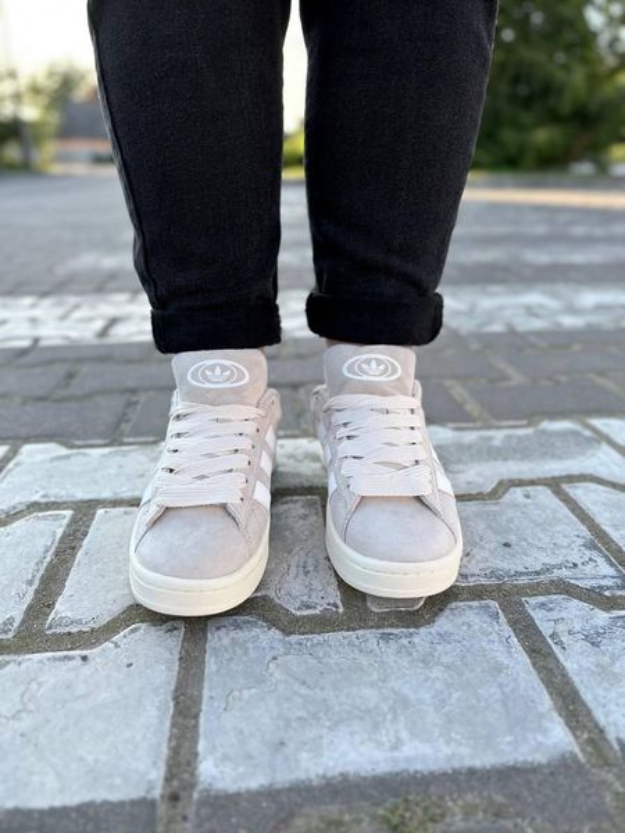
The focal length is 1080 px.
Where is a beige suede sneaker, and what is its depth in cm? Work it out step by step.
Position in the image: (209, 489)
Edge pixels: (184, 614), (236, 350)
Span in the image = sqrt((236 - 184)^2 + (614 - 350)^2) = 269 px
Physical span: about 22.1 cm
Distance from the camera = focal length * physical span / span in the image = 1080 * 22.1 / 269 = 88.7 cm
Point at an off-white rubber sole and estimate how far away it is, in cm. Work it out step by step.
Position in the image: (197, 589)
Edge pixels: (135, 596), (261, 576)
Span in the image = sqrt((261 - 135)^2 + (596 - 576)^2) = 128 px
Physical span: about 9.9 cm
Distance from the camera = focal length * physical span / span in the image = 1080 * 9.9 / 128 = 83.5 cm
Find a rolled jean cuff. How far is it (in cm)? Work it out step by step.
Position in the image: (375, 320)
Edge pixels: (307, 315), (442, 322)
Span in the image = sqrt((442 - 307)^2 + (322 - 315)^2) = 135 px
Physical span: about 11.8 cm
Distance from the camera = focal length * physical span / span in the image = 1080 * 11.8 / 135 = 94.4 cm
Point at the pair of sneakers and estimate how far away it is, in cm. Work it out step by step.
Position in the image: (236, 472)
Edge pixels: (139, 508), (439, 461)
Span in the image = sqrt((439 - 139)^2 + (508 - 461)^2) = 304 px
Physical span: about 25.1 cm
Distance from the camera = focal length * physical span / span in the image = 1080 * 25.1 / 304 = 89.2 cm
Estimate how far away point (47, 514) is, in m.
0.996
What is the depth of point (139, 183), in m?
0.880
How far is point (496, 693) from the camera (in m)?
0.768
